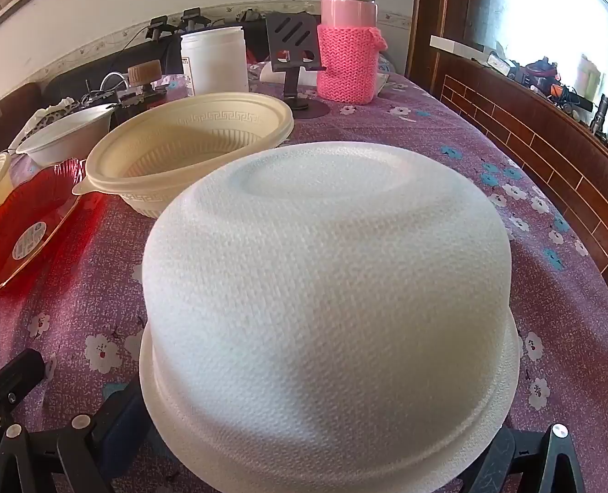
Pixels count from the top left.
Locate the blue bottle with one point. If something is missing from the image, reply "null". null
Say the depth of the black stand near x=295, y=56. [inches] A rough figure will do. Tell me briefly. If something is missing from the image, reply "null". Close to 10 inches.
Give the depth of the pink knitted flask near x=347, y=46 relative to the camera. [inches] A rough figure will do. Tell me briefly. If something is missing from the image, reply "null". About 10 inches from the camera.
